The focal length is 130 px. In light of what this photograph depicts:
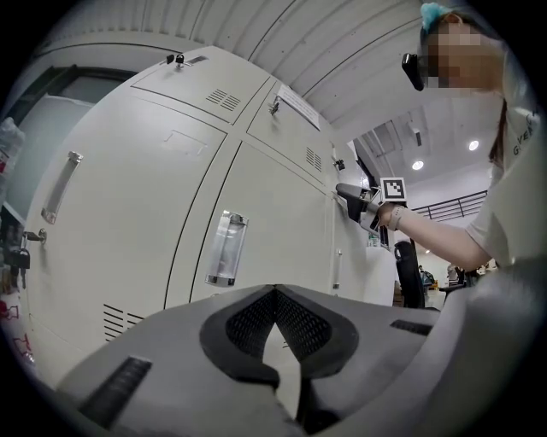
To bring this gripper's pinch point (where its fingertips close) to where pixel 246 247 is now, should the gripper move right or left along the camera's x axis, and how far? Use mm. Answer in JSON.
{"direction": "left", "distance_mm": 53}

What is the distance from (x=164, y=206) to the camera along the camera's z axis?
0.14m

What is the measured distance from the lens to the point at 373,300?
415mm

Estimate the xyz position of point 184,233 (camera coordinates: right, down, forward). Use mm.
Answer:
(-121, 20, 150)

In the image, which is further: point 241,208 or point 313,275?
point 313,275

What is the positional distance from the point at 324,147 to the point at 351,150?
39.1 cm

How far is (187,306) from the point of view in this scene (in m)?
0.06

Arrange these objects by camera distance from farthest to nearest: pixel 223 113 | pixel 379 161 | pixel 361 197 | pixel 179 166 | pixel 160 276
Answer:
pixel 379 161 > pixel 361 197 > pixel 223 113 > pixel 179 166 > pixel 160 276

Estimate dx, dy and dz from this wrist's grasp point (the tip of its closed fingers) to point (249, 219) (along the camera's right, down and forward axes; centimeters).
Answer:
(-5.1, -5.1, 9.9)

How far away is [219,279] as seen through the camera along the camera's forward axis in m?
0.16

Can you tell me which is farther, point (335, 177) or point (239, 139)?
point (335, 177)

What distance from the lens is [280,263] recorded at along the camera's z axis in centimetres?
22.7

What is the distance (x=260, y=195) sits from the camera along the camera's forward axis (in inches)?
9.10

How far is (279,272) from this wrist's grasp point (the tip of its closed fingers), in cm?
12.0

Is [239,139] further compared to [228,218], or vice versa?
[239,139]

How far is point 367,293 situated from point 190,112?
2.627 ft

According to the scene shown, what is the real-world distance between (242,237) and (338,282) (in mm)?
297

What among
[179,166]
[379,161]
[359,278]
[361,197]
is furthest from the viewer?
[379,161]

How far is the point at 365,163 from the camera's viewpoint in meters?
3.68

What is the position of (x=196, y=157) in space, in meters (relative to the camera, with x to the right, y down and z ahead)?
(-0.126, -0.098, 0.175)

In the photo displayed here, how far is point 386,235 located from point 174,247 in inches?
214.47

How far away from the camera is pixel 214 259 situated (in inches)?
6.55

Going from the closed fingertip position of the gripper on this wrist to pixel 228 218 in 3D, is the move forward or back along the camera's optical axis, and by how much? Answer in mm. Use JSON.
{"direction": "forward", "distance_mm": 80}

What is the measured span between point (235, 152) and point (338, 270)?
0.38 meters

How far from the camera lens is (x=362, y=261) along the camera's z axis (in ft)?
1.44

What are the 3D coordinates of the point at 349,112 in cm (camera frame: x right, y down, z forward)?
(88.1, -126.1, 113.7)

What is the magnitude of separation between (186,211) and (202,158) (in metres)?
0.09
